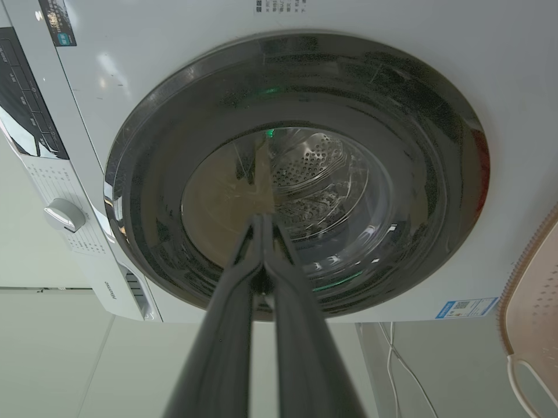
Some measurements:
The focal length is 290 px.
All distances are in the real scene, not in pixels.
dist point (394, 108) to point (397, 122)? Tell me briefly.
About 19 mm, straight-line.

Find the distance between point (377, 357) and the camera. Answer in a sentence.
Its depth is about 1297 mm.

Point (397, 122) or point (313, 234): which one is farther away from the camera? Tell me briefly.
Farther: point (313, 234)

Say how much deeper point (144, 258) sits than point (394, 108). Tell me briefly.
Roughly 119 mm farther from the camera.

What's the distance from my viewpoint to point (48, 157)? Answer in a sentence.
I'd estimate 356 mm.

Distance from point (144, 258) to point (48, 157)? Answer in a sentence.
They're about 186 mm apart.

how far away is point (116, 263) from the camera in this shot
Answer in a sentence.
Its depth is about 481 mm.

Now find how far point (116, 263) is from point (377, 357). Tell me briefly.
Looks like 1224 mm.

